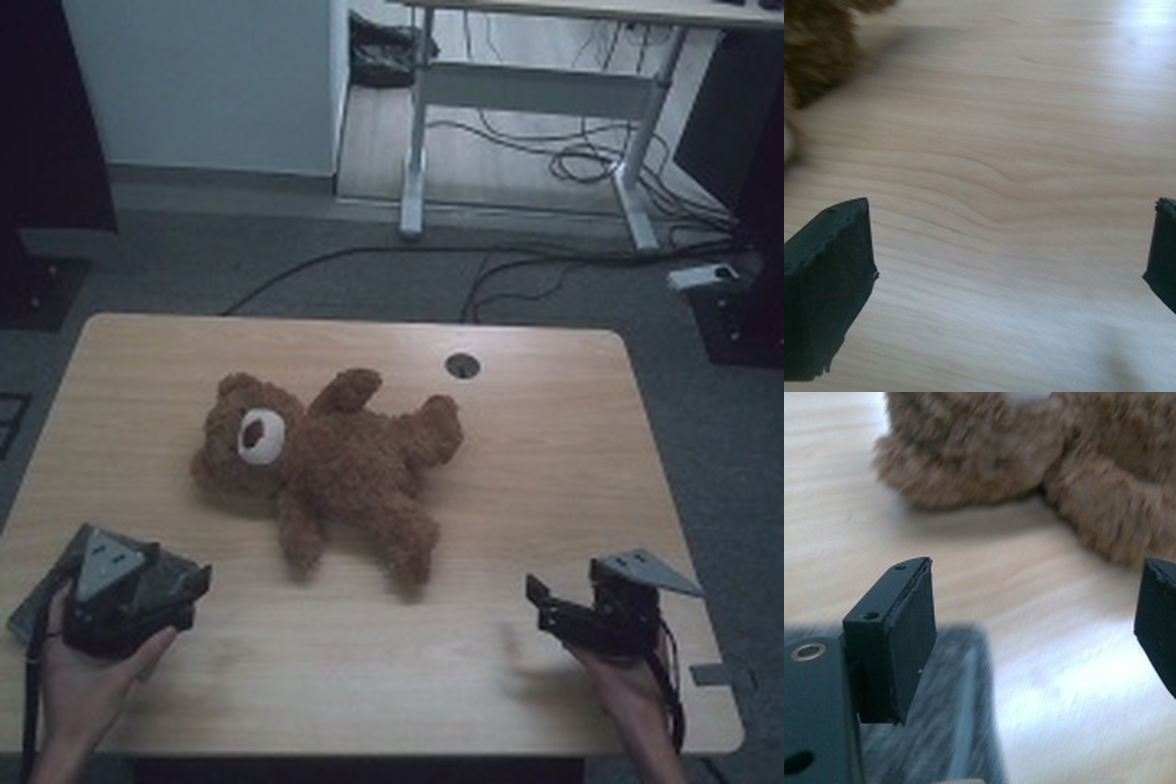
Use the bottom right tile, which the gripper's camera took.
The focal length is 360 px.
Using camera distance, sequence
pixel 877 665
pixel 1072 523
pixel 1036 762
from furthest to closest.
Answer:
1. pixel 1072 523
2. pixel 1036 762
3. pixel 877 665

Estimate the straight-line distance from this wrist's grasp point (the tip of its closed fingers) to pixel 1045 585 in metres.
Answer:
0.11

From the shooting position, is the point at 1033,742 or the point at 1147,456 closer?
the point at 1033,742

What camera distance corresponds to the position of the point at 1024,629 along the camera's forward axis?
0.639ft

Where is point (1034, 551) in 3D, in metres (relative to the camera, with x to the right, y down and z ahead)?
(0.037, -0.024, 0.233)

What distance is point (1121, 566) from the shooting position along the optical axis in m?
0.22

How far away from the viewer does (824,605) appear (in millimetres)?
204

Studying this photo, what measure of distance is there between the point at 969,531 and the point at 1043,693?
0.12m

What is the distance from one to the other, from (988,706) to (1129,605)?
0.346ft

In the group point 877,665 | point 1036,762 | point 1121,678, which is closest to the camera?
point 877,665

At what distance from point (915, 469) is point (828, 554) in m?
0.07

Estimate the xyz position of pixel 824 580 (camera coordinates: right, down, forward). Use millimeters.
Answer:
(-90, -4, 215)

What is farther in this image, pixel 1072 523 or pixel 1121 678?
pixel 1072 523

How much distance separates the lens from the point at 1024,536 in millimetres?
241

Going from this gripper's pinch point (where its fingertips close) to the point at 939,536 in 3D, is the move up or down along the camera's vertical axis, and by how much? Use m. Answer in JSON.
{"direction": "up", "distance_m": 0.030}

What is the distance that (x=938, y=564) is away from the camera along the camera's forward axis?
0.23m

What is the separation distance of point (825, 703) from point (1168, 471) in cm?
24.5

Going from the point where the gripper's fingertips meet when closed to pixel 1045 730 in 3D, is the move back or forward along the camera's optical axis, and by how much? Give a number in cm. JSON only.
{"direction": "forward", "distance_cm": 5.4}

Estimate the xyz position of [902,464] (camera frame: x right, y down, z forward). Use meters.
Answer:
(-0.046, -0.074, 0.219)

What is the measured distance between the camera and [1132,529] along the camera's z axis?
0.646 feet

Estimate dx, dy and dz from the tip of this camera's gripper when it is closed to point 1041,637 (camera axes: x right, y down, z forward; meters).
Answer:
(0.018, 0.032, 0.085)

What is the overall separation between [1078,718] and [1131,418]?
18.1 centimetres

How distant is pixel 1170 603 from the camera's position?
8.7 cm

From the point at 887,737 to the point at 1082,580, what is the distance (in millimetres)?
139

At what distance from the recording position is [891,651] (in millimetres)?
79

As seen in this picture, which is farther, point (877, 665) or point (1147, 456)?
point (1147, 456)

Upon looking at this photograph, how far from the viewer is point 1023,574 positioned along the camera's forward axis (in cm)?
22.0
